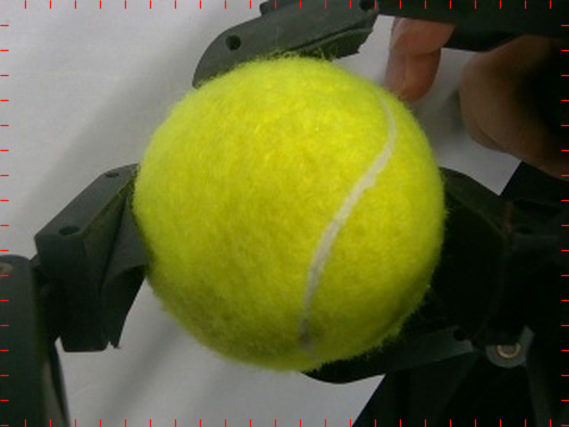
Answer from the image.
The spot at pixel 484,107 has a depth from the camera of 138 mm.
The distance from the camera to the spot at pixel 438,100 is 181 mm.
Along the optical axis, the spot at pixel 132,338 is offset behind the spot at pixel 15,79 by 21 mm.
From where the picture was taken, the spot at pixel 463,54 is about 180 mm away.
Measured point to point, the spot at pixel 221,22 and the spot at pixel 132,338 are 131 mm apart.
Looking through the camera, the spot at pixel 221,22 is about 151 mm away.
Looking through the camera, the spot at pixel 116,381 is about 151 mm away.
